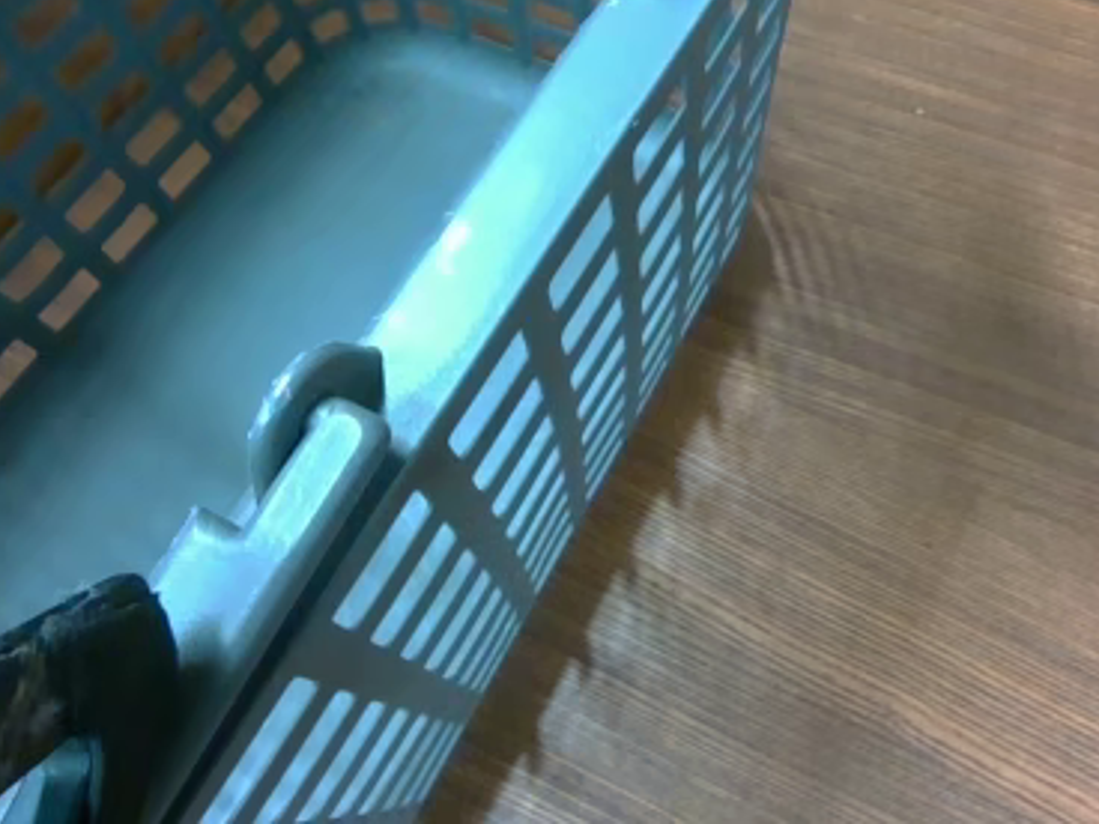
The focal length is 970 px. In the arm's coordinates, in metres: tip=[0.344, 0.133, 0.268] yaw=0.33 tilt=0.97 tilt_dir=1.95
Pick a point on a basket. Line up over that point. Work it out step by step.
Basket: pixel (240, 64)
Going straight down, the gripper lands at: (720, 776)
Offset right in the image ≈ -0.209 m
Offset up in the image ≈ 0.278 m
Image right, in the arm's axes = (cos(yaw), sin(yaw)) = (cos(0.33), sin(0.33)) = (0.946, 0.324)
Image up, in the arm's axes = (-sin(yaw), cos(yaw)) = (-0.324, 0.946)
Move = offset right × image right + offset up × image up = -0.209 × (0.946, 0.324) + 0.278 × (-0.324, 0.946) = (-0.288, 0.195) m
New position = tip + move = (0.344, 0.133) + (-0.288, 0.195) = (0.056, 0.328) m
Length of the move = √((-0.288)² + 0.195²) = 0.348 m
Already lined up (within 0.02 m)? 0.348 ≥ 0.02, so no
